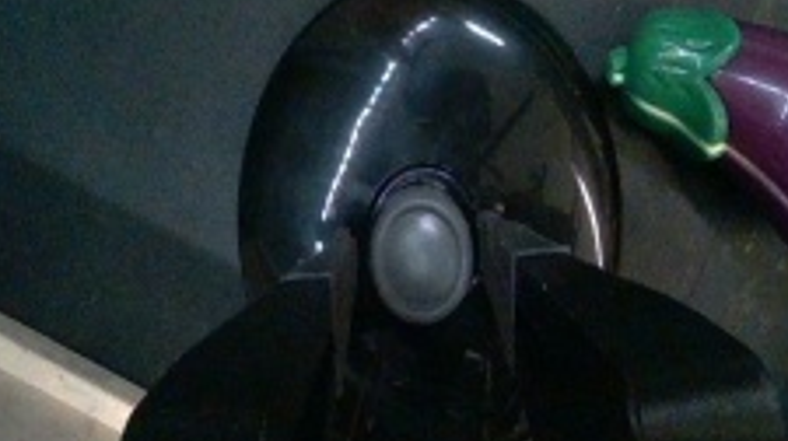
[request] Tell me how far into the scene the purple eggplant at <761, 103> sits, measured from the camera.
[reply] 13 centimeters.
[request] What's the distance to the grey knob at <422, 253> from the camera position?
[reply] 14 centimeters.
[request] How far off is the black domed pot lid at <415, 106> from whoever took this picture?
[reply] 15 centimeters.
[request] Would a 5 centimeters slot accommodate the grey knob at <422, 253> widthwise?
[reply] Yes.
